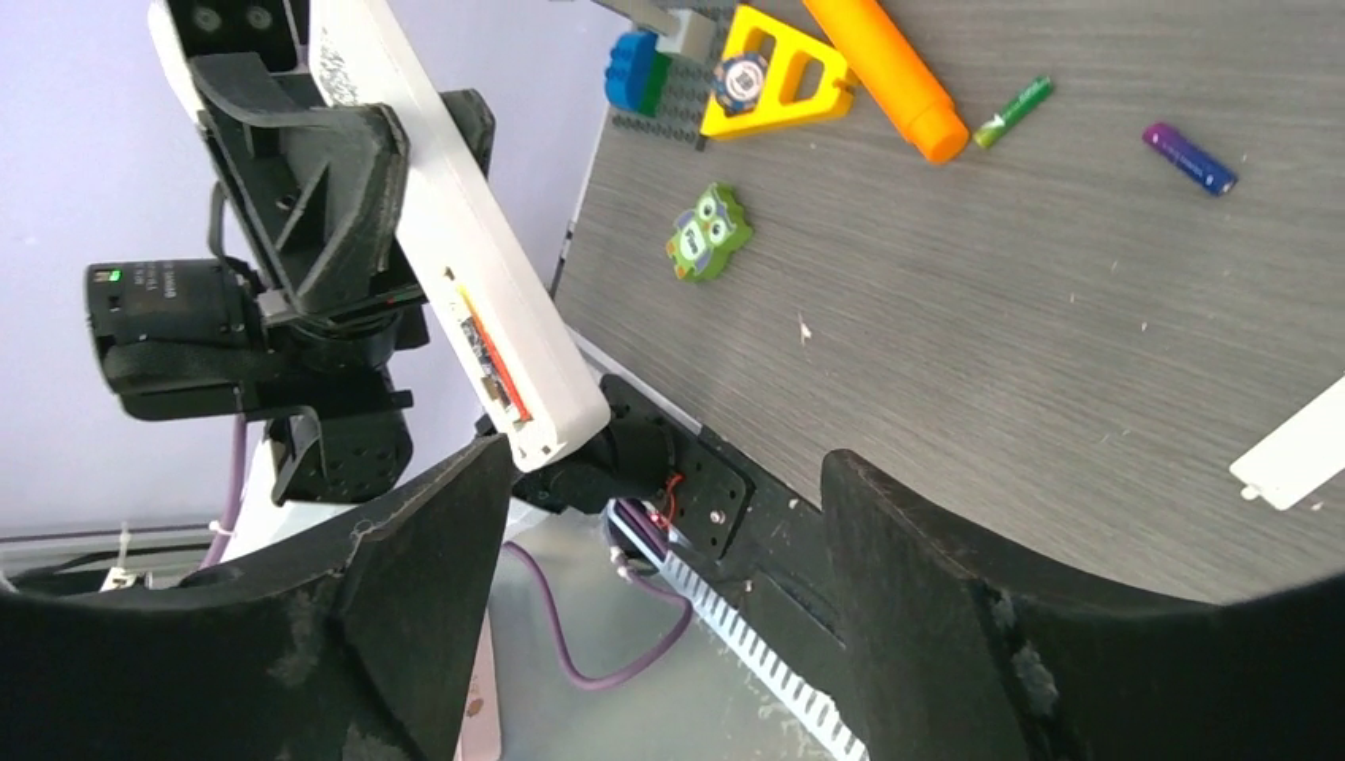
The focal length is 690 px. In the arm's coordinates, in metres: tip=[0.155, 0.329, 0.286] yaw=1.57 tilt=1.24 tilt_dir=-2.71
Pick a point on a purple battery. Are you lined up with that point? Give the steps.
Purple battery: at (1212, 175)
Going straight down, the gripper lands at: (1111, 477)
Error right in the picture ≈ 0.053 m
Error up in the picture ≈ 0.127 m
Picture right, in the arm's axes = (cos(yaw), sin(yaw)) = (cos(1.57), sin(1.57)) = (0.001, 1.000)
Picture up, in the arm's axes = (-sin(yaw), cos(yaw)) = (-1.000, 0.001)
Move = error right × picture right + error up × picture up = 0.053 × (0.001, 1.000) + 0.127 × (-1.000, 0.001) = (-0.127, 0.053) m
Target = tip + move = (0.155, 0.329) + (-0.127, 0.053) = (0.028, 0.382) m
Distance to move = √((-0.127)² + 0.053²) = 0.138 m
Lined up (within 0.02 m)? 0.138 ≥ 0.02, so no
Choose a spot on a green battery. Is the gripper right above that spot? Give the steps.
Green battery: at (1034, 94)
Going straight down, the gripper lands at: (1111, 477)
Error right in the picture ≈ -0.014 m
Error up in the picture ≈ 0.194 m
Picture right, in the arm's axes = (cos(yaw), sin(yaw)) = (cos(1.57), sin(1.57)) = (0.001, 1.000)
Picture up, in the arm's axes = (-sin(yaw), cos(yaw)) = (-1.000, 0.001)
Move = error right × picture right + error up × picture up = -0.014 × (0.001, 1.000) + 0.194 × (-1.000, 0.001) = (-0.194, -0.014) m
Target = tip + move = (0.155, 0.329) + (-0.194, -0.014) = (-0.039, 0.315) m
Distance to move = √((-0.194)² + (-0.014)²) = 0.195 m
Lined up (within 0.02 m)? 0.195 ≥ 0.02, so no
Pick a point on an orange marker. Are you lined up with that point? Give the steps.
Orange marker: at (852, 38)
Going straight down, the gripper lands at: (1111, 477)
Error right in the picture ≈ -0.101 m
Error up in the picture ≈ 0.258 m
Picture right, in the arm's axes = (cos(yaw), sin(yaw)) = (cos(1.57), sin(1.57)) = (0.001, 1.000)
Picture up, in the arm's axes = (-sin(yaw), cos(yaw)) = (-1.000, 0.001)
Move = error right × picture right + error up × picture up = -0.101 × (0.001, 1.000) + 0.258 × (-1.000, 0.001) = (-0.258, -0.101) m
Target = tip + move = (0.155, 0.329) + (-0.258, -0.101) = (-0.103, 0.228) m
Distance to move = √((-0.258)² + (-0.101)²) = 0.277 m
Lined up (within 0.02 m)? 0.277 ≥ 0.02, so no
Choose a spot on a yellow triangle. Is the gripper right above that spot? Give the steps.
Yellow triangle: at (782, 111)
Going straight down, the gripper lands at: (1111, 477)
Error right in the picture ≈ -0.172 m
Error up in the picture ≈ 0.249 m
Picture right, in the arm's axes = (cos(yaw), sin(yaw)) = (cos(1.57), sin(1.57)) = (0.001, 1.000)
Picture up, in the arm's axes = (-sin(yaw), cos(yaw)) = (-1.000, 0.001)
Move = error right × picture right + error up × picture up = -0.172 × (0.001, 1.000) + 0.249 × (-1.000, 0.001) = (-0.249, -0.172) m
Target = tip + move = (0.155, 0.329) + (-0.249, -0.172) = (-0.094, 0.157) m
Distance to move = √((-0.249)² + (-0.172)²) = 0.303 m
Lined up (within 0.02 m)? 0.303 ≥ 0.02, so no
